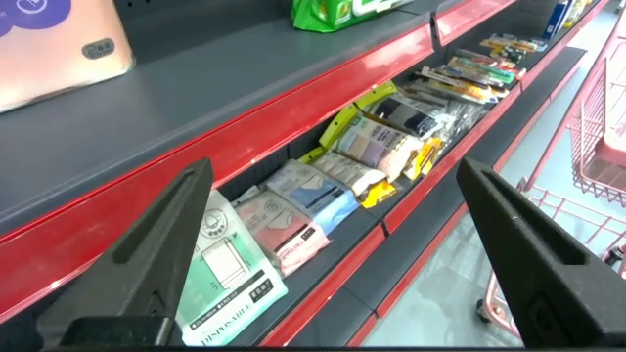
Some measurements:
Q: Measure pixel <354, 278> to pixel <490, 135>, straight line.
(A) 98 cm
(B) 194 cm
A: A
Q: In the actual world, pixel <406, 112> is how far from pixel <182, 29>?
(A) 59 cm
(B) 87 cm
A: A
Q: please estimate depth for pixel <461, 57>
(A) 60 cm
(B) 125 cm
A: B
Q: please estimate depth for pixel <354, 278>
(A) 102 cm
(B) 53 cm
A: A
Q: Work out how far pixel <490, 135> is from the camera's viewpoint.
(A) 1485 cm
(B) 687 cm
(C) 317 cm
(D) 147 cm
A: D
